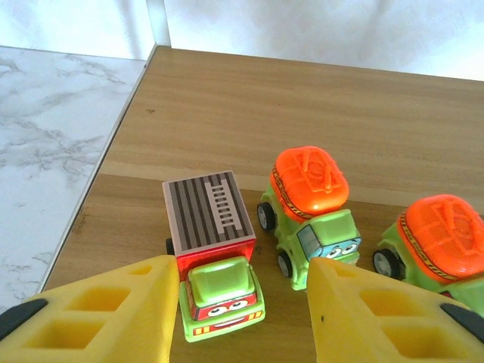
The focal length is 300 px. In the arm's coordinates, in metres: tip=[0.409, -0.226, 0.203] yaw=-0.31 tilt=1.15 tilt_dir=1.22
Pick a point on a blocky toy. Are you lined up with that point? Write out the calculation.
Blocky toy: pixel (303, 198)
Where the gripper would land if lowered vertically: (243, 272)
Gap right in the image ≈ 0.021 m
Gap up in the image ≈ 0.026 m
Image right, in the arm's axes = (cos(yaw), sin(yaw)) = (cos(-0.31), sin(-0.31)) = (0.952, -0.305)
Image up, in the arm's axes = (-sin(yaw), cos(yaw)) = (0.305, 0.952)
Move = gap right * image right + gap up * image up = 0.021 * (0.952, -0.305) + 0.026 * (0.305, 0.952) = (0.028, 0.018) m
Goal = tip + move = (0.409, -0.226) + (0.028, 0.018) = (0.437, -0.208) m
Distance to move = sqrt(0.028^2 + 0.018^2) = 0.033 m
Lined up (within 0.02 m)? 0.033 >= 0.02, so no
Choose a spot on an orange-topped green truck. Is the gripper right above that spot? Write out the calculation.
Orange-topped green truck: pixel (431, 249)
Where the gripper would land if lowered vertically: (243, 272)
Gap right in the image ≈ 0.064 m
Gap up in the image ≈ 0.009 m
Image right, in the arm's axes = (cos(yaw), sin(yaw)) = (cos(-0.31), sin(-0.31)) = (0.952, -0.305)
Image up, in the arm's axes = (-sin(yaw), cos(yaw)) = (0.305, 0.952)
Move = gap right * image right + gap up * image up = 0.064 * (0.952, -0.305) + 0.009 * (0.305, 0.952) = (0.064, -0.011) m
Goal = tip + move = (0.409, -0.226) + (0.064, -0.011) = (0.473, -0.237) m
Distance to move = sqrt(0.064^2 + (-0.011)^2) = 0.065 m
Lined up (within 0.02 m)? 0.065 >= 0.02, so no
